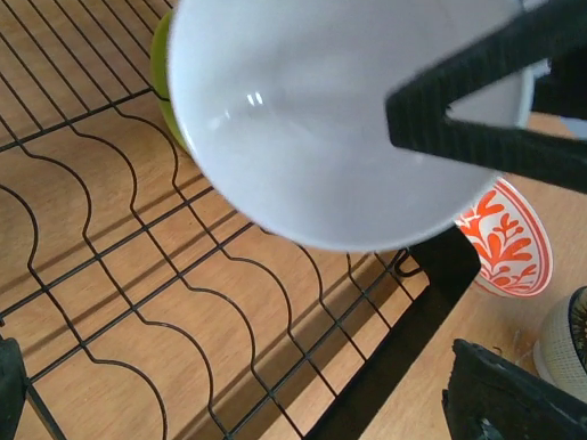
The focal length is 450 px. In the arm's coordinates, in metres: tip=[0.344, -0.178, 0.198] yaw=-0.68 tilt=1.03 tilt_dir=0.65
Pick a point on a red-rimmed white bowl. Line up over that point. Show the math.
Red-rimmed white bowl: at (504, 229)
Going straight down, the gripper lands at: (109, 427)
Offset right in the picture ≈ 0.319 m
Offset up in the picture ≈ 0.172 m
Picture right, in the arm's axes = (cos(yaw), sin(yaw)) = (cos(-0.68), sin(-0.68)) = (0.778, -0.629)
Picture up, in the arm's axes = (-sin(yaw), cos(yaw)) = (0.629, 0.778)
Move = offset right × picture right + offset up × picture up = 0.319 × (0.778, -0.629) + 0.172 × (0.629, 0.778) = (0.356, -0.067) m
New position = tip + move = (0.344, -0.178) + (0.356, -0.067) = (0.700, -0.245) m
Distance to move = √(0.356² + (-0.067)²) = 0.362 m
Lined up before moving (within 0.02 m)? 0.362 ≥ 0.02, so no
